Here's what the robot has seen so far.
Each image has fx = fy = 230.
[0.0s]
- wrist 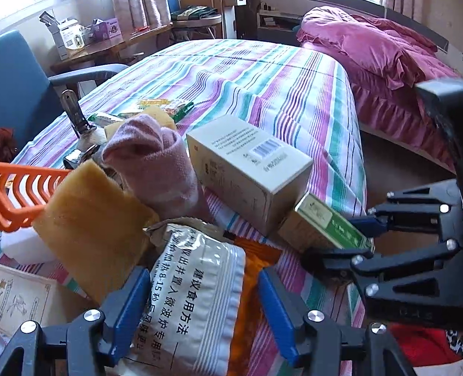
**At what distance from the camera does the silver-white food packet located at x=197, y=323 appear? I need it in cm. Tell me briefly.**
About 9 centimeters.

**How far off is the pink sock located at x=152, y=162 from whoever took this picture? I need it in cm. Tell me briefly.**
Looks like 13 centimeters.

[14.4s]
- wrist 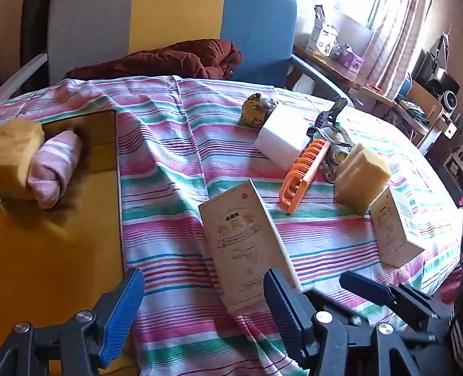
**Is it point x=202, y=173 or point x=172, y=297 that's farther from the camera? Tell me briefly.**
Looks like point x=202, y=173.

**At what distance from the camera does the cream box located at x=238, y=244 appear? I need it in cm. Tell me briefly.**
Around 17 centimeters.

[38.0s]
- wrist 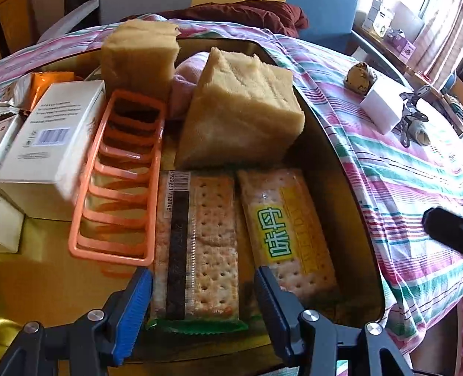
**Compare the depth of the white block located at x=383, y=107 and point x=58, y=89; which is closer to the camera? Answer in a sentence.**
That would be point x=58, y=89.

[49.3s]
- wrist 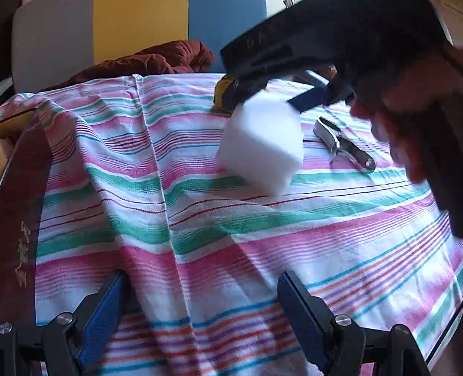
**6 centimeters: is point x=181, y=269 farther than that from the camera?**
yes

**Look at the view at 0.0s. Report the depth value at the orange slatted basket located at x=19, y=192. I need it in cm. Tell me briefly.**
11 centimeters from the camera.

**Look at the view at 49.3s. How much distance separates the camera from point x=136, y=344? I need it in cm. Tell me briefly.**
About 8 centimeters.

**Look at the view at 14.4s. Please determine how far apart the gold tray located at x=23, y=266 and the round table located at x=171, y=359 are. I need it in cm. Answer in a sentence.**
It's about 16 centimeters.

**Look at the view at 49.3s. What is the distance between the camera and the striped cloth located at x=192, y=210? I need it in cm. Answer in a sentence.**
The camera is 15 centimeters from the striped cloth located at x=192, y=210.

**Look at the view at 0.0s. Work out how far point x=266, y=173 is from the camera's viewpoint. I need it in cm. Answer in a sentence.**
It's 15 centimeters away.

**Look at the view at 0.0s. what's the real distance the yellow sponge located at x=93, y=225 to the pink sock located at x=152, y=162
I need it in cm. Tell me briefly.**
~5 centimeters

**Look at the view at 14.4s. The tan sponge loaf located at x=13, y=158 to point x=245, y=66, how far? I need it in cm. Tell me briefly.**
100 centimeters or so.

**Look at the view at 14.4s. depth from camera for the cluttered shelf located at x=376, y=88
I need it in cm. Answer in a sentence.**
It's about 107 centimeters away.

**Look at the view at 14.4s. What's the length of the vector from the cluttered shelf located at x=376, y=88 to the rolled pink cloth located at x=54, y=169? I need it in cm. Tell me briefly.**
approx 150 centimeters

